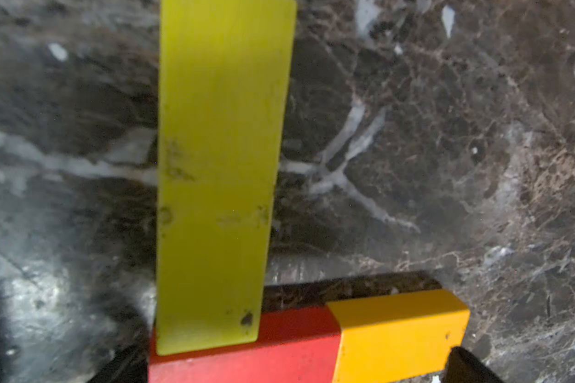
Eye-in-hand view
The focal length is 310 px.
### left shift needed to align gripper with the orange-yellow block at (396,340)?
No.

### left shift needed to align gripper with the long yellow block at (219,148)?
Yes.

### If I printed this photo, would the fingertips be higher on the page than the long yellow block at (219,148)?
No.

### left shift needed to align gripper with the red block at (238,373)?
Yes.

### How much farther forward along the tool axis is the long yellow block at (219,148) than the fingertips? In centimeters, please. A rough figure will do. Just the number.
1

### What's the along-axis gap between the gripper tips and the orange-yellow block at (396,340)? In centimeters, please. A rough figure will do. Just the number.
2

